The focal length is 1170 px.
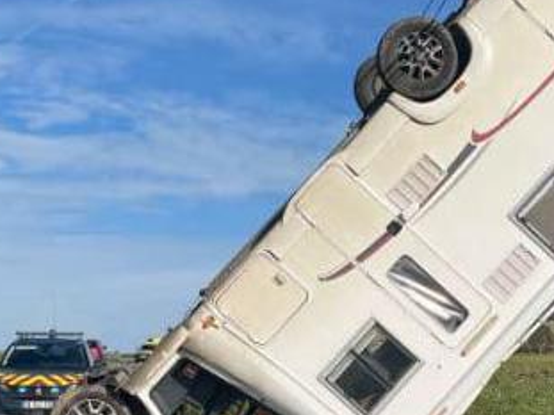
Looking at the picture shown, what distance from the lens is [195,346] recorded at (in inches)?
351

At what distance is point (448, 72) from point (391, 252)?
1.41 m

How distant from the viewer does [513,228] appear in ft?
28.6

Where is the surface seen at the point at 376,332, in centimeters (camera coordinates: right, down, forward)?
(74, 93, 869)

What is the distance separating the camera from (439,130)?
344 inches

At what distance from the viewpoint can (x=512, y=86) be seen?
8640mm

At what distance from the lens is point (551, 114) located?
8.61m

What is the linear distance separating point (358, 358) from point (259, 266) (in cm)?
104

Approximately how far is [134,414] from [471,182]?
3202 mm

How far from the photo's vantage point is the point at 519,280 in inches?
344

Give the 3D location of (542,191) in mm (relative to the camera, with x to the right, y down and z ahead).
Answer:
(1995, -123, 8671)

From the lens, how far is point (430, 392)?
343 inches

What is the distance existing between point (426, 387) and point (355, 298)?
33.9 inches

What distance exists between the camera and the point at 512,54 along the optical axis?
8.68m

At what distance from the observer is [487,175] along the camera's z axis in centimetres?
867

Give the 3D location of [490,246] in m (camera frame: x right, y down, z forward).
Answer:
(1.61, 0.29, 8.70)

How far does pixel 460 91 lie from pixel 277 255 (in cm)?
186

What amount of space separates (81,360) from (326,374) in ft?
38.9
